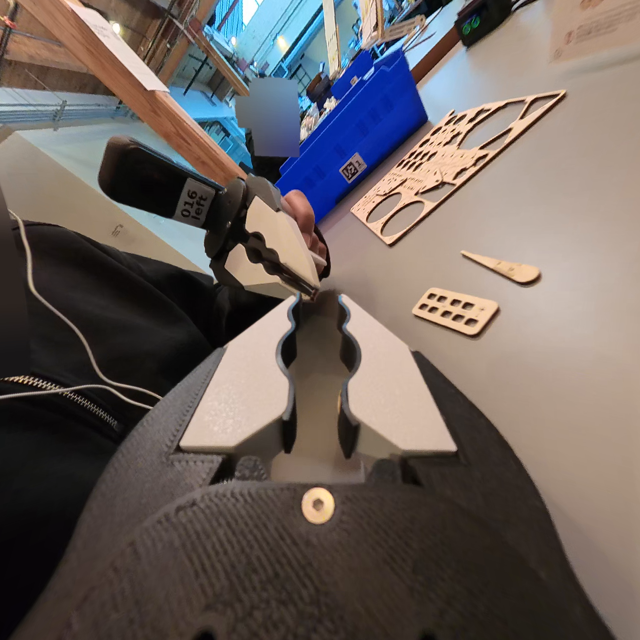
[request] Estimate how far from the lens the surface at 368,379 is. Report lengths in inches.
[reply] About 3.2 inches from the camera.
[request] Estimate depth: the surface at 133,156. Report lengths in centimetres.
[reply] Roughly 18.5 centimetres from the viewpoint.
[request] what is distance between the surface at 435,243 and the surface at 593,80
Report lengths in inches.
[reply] Straight line: 6.8 inches.
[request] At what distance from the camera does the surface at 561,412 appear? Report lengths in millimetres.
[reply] Looks like 110 millimetres.
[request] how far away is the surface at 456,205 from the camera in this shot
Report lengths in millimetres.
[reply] I'd estimate 244 millimetres.
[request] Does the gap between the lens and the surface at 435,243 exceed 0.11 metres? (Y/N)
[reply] Y.
